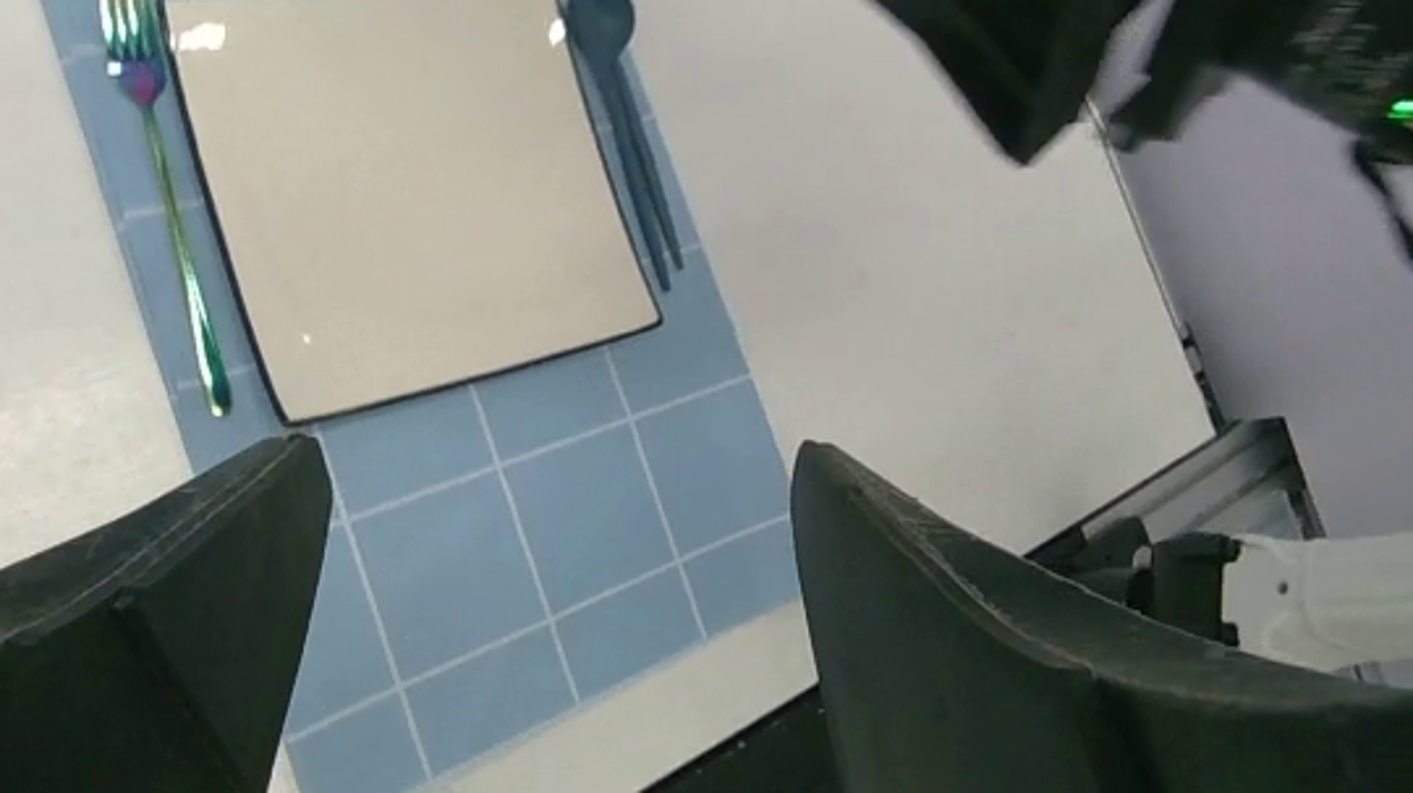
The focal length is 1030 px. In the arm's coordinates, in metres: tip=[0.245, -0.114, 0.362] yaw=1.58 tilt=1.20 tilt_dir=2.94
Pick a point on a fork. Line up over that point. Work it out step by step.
Fork: at (132, 24)
Spot straight below the gripper: (218, 556)
Error right in the picture: about -0.064 m
Error up in the picture: about 0.244 m
Picture right, in the arm's axes = (cos(yaw), sin(yaw)) = (cos(1.58), sin(1.58)) = (-0.009, 1.000)
Picture up, in the arm's axes = (-sin(yaw), cos(yaw)) = (-1.000, -0.009)
Move = error right * picture right + error up * picture up = -0.064 * (-0.009, 1.000) + 0.244 * (-1.000, -0.009) = (-0.243, -0.066) m
Goal = tip + move = (0.245, -0.114) + (-0.243, -0.066) = (0.002, -0.180) m
Distance to move = sqrt((-0.243)^2 + (-0.066)^2) = 0.252 m
Lined up before the move (within 0.02 m)? 0.252 >= 0.02, so no
